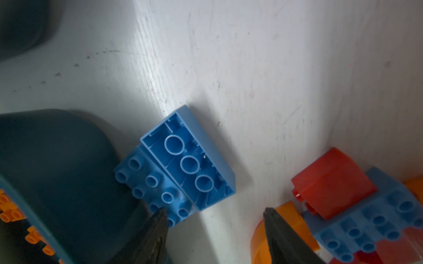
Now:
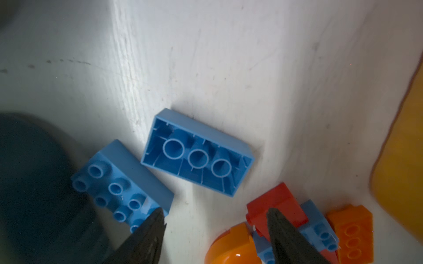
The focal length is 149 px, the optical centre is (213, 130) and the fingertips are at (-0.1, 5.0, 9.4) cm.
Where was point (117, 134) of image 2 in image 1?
[149, 117]
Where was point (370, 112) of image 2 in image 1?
out of view
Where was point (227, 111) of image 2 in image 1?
[254, 71]
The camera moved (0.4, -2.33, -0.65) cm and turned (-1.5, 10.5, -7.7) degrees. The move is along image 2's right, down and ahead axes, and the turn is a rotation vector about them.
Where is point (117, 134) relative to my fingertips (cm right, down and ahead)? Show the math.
In image 1: (149, 117)
Lens distortion: small
Corrected for the turn = (149, 117) rotated by (1.5, -10.5, 7.7) degrees = (116, 100)
Parallax in y = 100 - 134 = -34 px
Pixels from centre = 100 - 130 = -30 px
Depth = (focal length · move down - pixels from centre · move ahead) / parallax = (149 · (-2.33) - (-30) · (-0.65)) / (-34) = (-347.17 - 19.5) / (-34) = -366.67 / (-34) = 10.8 cm
Right of the camera = (x - centre x) · depth / focal length = (117 - 213) · 10.8 / 149 = -7.0 cm
Down from the camera = (y - centre y) · depth / focal length = (134 - 130) · 10.8 / 149 = 0.3 cm
From the fingertips = (right, down, depth) - fingertips = (-7.0, 0.3, 10.8) - (-0.1, 5.0, 9.4) = (-6.9, -4.7, 1.4) cm
Is that point where the fingertips would close? no
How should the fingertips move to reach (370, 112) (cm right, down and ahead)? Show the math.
In image 1: out of view, so can't triangulate
Estimated depth ≈ 10.8 cm
Right of the camera = (x - centre x) · depth / focal length = (370 - 213) · 10.8 / 149 = 11.4 cm
Down from the camera = (y - centre y) · depth / focal length = (112 - 130) · 10.8 / 149 = -1.3 cm
From the fingertips = (right, down, depth) - fingertips = (11.4, -1.3, 10.8) - (-0.1, 5.0, 9.4) = (11.5, -6.3, 1.4) cm
Is that point where the fingertips would close? no
